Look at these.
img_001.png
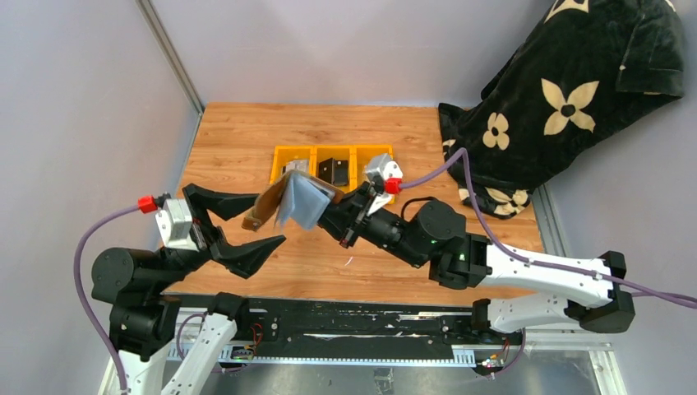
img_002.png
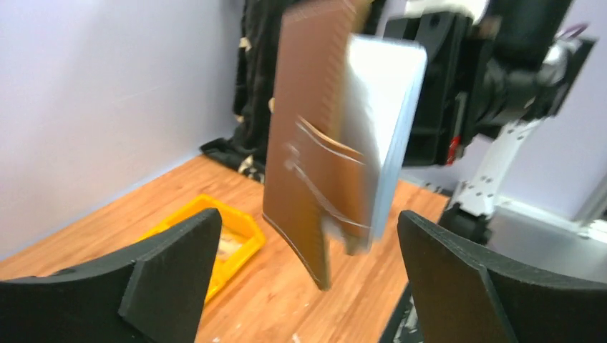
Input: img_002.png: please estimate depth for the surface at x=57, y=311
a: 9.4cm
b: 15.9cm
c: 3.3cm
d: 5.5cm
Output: d: 5.5cm
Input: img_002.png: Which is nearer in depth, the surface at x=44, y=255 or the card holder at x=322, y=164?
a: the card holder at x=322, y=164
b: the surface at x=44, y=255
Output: a: the card holder at x=322, y=164
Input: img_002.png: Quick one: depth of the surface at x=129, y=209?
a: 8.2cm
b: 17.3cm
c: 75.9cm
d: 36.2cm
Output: c: 75.9cm
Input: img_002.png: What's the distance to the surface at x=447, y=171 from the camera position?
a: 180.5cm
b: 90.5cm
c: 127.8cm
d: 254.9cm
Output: b: 90.5cm
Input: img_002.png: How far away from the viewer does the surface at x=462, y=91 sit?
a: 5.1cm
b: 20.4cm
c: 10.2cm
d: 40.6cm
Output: b: 20.4cm
